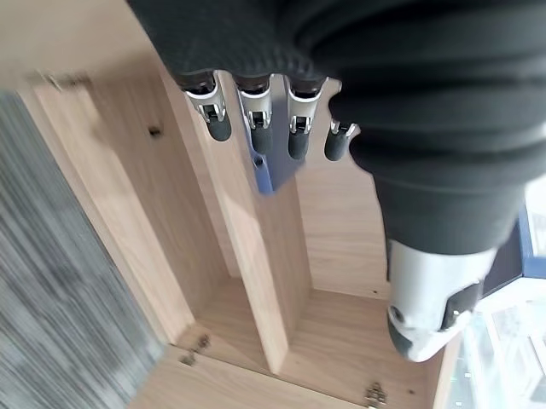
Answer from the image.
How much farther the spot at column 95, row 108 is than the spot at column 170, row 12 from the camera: fifty-eight centimetres.
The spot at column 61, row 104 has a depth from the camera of fifty-eight centimetres.
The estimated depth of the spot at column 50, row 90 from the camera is fifty-six centimetres.
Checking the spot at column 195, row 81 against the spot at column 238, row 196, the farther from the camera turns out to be the spot at column 238, row 196.
